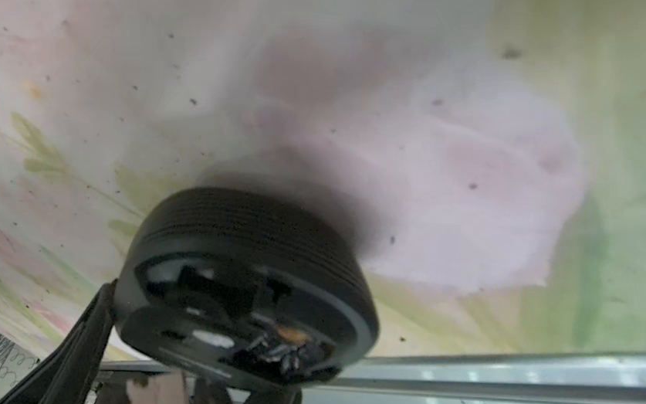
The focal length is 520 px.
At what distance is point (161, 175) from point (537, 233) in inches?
3.43

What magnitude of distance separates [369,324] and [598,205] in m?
0.047

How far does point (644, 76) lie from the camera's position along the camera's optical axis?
0.268 ft

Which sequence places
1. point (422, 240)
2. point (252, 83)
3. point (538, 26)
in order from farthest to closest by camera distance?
point (422, 240) > point (252, 83) > point (538, 26)

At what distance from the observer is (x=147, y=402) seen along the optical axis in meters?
0.099

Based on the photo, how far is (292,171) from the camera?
122 millimetres

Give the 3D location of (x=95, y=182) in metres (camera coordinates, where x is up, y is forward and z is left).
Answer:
(0.005, 0.159, 0.074)

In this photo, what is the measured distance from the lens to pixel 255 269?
0.370 ft

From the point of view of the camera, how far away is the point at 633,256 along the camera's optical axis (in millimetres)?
113

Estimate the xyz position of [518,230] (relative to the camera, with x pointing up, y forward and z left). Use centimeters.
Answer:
(-0.4, 11.6, -3.4)

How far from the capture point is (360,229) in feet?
0.434

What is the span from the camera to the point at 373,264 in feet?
0.472

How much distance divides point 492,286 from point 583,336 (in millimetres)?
21

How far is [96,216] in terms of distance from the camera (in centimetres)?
18.2

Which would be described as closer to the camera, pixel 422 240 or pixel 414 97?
pixel 414 97

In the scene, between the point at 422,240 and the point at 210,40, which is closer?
the point at 210,40

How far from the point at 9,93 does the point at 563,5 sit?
5.14 inches

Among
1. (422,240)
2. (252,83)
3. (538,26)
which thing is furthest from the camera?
(422,240)

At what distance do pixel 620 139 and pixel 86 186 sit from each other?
0.139m

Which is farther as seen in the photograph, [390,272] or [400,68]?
[390,272]

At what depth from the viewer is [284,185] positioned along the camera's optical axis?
0.127 meters

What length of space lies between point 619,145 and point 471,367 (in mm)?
95

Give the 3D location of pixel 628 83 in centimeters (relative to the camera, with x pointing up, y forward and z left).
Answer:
(1.6, 8.3, -3.8)
